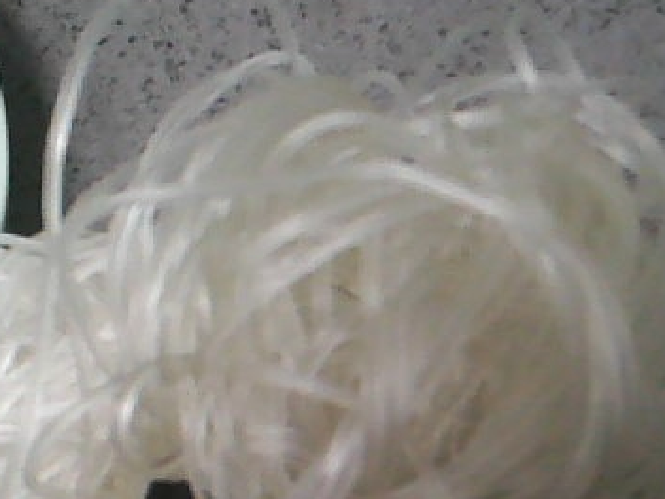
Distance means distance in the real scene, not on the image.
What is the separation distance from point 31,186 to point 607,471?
0.172m

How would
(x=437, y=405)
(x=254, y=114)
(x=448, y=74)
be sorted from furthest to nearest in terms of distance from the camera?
(x=448, y=74) → (x=254, y=114) → (x=437, y=405)

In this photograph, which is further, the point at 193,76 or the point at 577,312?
the point at 193,76

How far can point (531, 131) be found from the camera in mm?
120

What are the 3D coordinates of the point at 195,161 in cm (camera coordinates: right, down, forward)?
(-1.8, -1.1, 12.1)

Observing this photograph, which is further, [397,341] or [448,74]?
[448,74]

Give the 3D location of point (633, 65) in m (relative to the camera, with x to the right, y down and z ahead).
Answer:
(0.075, -0.046, 0.239)

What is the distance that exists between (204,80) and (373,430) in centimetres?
16.0

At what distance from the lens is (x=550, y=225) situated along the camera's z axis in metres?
0.109

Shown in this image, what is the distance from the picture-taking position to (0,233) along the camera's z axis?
0.719ft

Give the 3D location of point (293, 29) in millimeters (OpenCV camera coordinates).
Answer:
(-10, -57, 247)

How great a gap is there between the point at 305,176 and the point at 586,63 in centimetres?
14.8

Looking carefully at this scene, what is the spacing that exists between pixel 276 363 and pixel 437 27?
0.531 feet

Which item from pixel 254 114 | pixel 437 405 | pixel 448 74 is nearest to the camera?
pixel 437 405

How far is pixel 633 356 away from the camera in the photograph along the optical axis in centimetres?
10.8

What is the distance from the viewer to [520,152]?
118mm

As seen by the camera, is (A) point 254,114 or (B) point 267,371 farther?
(A) point 254,114

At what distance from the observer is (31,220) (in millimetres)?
231

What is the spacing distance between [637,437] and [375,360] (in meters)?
0.033

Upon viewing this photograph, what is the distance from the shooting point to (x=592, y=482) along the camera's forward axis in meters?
0.103

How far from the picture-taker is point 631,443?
0.108 metres

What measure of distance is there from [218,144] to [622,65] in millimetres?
151

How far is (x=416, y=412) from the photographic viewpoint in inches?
3.97
